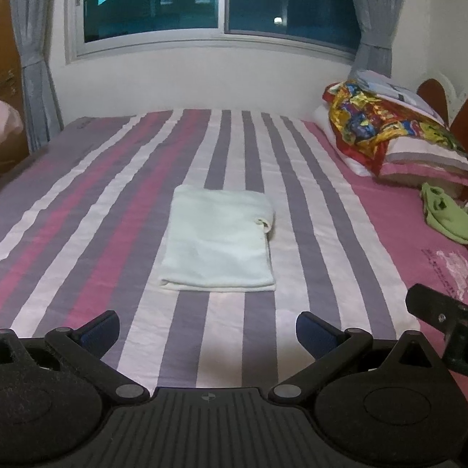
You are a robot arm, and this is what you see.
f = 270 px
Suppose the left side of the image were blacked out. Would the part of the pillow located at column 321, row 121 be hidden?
No.
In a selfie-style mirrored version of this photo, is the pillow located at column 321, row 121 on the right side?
No.
